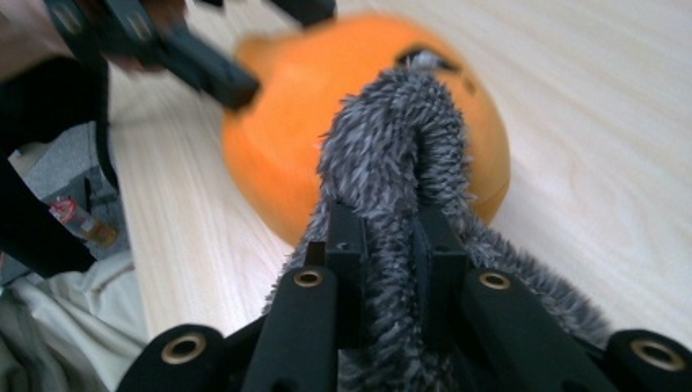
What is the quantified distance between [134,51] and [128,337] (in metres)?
0.265

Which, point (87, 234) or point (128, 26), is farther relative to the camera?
point (87, 234)

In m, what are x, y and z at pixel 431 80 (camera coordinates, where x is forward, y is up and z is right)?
(0.101, 0.033, 0.024)

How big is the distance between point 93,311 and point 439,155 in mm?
355

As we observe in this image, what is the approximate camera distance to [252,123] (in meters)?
0.126

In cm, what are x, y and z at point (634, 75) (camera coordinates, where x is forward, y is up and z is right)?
(21.8, 7.4, 17.8)

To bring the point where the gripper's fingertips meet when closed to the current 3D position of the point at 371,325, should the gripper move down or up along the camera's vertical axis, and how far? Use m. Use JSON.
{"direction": "down", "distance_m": 0.022}

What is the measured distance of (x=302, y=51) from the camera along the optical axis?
0.441ft

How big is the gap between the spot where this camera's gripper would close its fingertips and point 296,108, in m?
0.044

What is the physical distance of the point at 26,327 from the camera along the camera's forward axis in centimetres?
29.9

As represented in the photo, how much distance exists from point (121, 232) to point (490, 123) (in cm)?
127.6

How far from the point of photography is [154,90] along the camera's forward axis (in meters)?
0.329

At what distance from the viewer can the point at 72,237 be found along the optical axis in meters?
0.443

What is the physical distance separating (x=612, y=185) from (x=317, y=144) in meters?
0.167

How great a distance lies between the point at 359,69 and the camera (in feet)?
0.369

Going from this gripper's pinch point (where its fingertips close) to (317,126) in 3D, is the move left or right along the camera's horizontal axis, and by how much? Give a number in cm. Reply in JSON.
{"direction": "left", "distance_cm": 1.8}

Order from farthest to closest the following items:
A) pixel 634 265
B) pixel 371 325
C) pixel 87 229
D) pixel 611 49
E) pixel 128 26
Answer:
1. pixel 87 229
2. pixel 611 49
3. pixel 634 265
4. pixel 128 26
5. pixel 371 325

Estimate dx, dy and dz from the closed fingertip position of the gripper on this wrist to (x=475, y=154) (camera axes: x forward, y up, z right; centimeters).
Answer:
(0.2, 2.0, 3.3)

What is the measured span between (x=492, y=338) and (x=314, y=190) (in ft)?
0.226

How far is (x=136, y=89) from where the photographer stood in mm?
336

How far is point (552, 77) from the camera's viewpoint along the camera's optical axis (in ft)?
0.759

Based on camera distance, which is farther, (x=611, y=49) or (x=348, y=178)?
(x=611, y=49)

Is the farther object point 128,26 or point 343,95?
point 128,26

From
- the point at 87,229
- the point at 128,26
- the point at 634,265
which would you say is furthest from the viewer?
the point at 87,229

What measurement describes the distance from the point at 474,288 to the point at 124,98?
0.369 meters

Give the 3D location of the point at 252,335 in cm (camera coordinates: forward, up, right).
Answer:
(6.6, -2.6, -1.8)

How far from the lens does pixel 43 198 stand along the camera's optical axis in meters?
1.307
